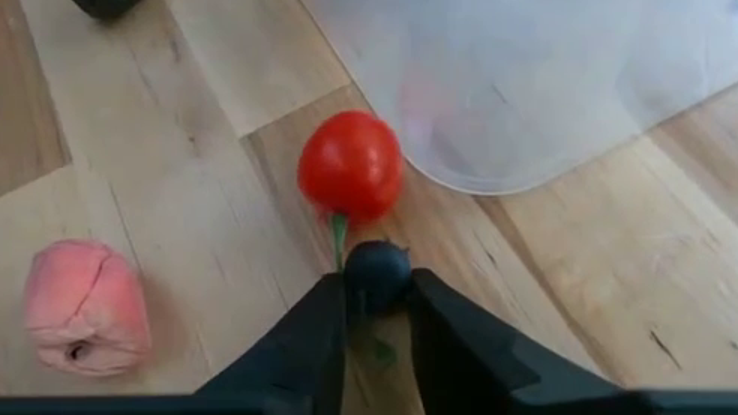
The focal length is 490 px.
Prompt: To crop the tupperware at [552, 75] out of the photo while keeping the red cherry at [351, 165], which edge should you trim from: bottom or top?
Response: top

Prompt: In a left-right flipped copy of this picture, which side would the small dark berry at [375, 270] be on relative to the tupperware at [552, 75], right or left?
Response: right

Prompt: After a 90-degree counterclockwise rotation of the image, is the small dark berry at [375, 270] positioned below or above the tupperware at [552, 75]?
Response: below

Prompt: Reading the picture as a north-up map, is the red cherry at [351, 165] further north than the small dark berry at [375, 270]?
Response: yes

